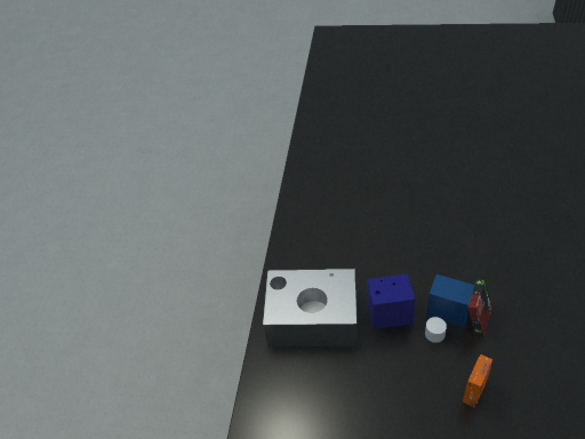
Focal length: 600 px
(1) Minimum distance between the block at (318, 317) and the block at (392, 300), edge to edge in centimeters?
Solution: 2.0
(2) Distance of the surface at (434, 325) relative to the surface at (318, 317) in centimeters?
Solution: 19.2
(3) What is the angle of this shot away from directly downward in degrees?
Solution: 44
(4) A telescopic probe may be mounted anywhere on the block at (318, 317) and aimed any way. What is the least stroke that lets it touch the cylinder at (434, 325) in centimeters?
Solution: 11.3
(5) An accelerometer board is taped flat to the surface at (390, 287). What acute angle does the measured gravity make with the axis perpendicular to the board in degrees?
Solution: 1
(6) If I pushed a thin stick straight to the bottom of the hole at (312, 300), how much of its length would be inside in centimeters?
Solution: 3.7
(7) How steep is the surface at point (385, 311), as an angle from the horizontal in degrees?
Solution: 90
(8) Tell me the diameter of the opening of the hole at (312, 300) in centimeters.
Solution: 5.1
